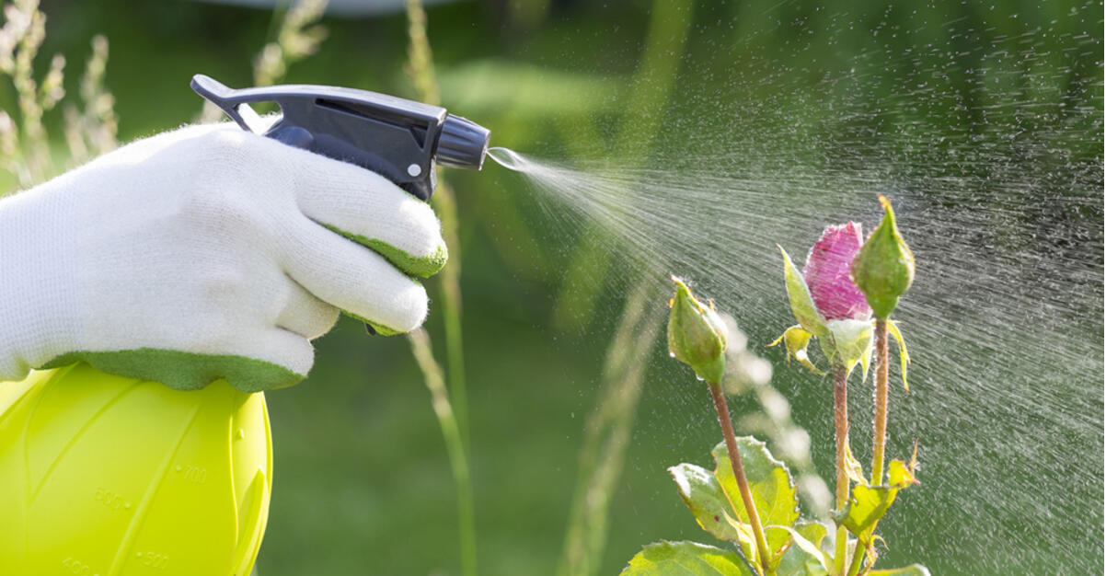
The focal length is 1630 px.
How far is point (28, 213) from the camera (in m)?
0.716
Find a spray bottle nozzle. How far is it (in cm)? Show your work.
Position in the image: (360, 130)
Endpoints: (191, 86), (483, 156)
Apparent size = √((483 - 191)² + (156 - 86)²) = 300 px
Physical size ≈ 13.4 cm
Depth = focal length × physical size / apparent size = 1630 × 13.4 / 300 = 72.8 cm
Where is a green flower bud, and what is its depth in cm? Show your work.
Position in the image: (883, 265)
Endpoints: (881, 317), (886, 198)
Apparent size = √((886 - 881)² + (317 - 198)²) = 119 px
Physical size ≈ 4.3 cm
Depth = focal length × physical size / apparent size = 1630 × 4.3 / 119 = 58.9 cm
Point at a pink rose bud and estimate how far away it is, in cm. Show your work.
Position in the image: (836, 273)
Endpoints: (833, 225), (839, 318)
Apparent size = √((839 - 833)² + (318 - 225)²) = 93 px
Physical size ≈ 3.5 cm
Depth = focal length × physical size / apparent size = 1630 × 3.5 / 93 = 61.3 cm
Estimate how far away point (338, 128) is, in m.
0.729
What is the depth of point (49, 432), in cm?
71.3
